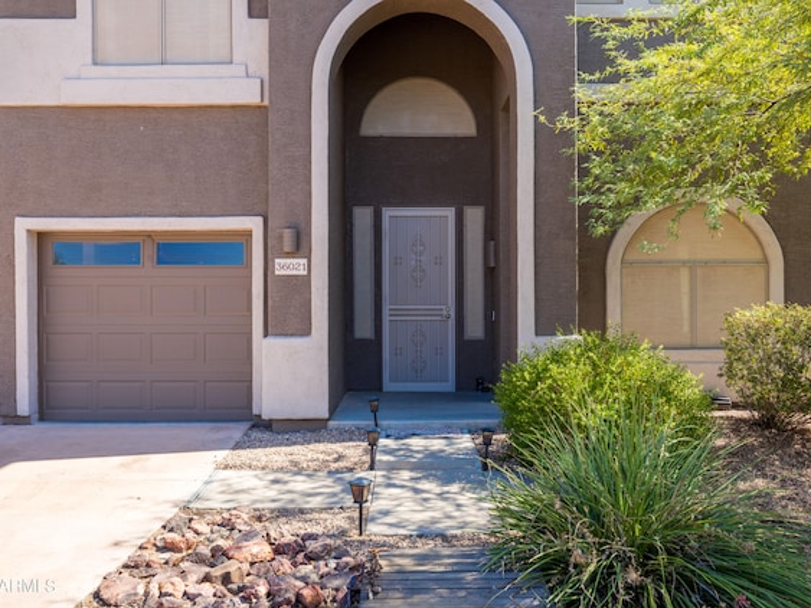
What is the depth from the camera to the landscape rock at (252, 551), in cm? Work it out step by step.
Opposite edges: (226, 554), (272, 549)
Real size parallel to the image plane ≈ 31.0 cm
Size in pixels = √((272 - 226)² + (554 - 549)²) = 46 px
Focal length ≈ 660 px
Depth = focal length · real size / size in pixels = 660 · 31.0 / 46 = 444.8 cm
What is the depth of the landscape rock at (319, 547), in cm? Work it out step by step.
Opposite edges: (305, 549), (332, 549)
Real size parallel to the image plane ≈ 18.3 cm
Size in pixels = 332 - 305 = 27 px
Depth = focal length · real size / size in pixels = 660 · 18.3 / 27 = 447.3 cm
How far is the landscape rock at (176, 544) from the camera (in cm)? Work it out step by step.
Opposite edges: (157, 538), (194, 547)
Real size parallel to the image plane ≈ 26.1 cm
Size in pixels = √((194 - 157)² + (547 - 538)²) = 38 px
Depth = focal length · real size / size in pixels = 660 · 26.1 / 38 = 453.3 cm
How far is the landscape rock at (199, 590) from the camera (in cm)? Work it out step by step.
Opposite edges: (185, 594), (214, 590)
Real size parallel to the image plane ≈ 17.5 cm
Size in pixels = √((214 - 185)² + (594 - 590)²) = 29 px
Depth = focal length · real size / size in pixels = 660 · 17.5 / 29 = 398.3 cm
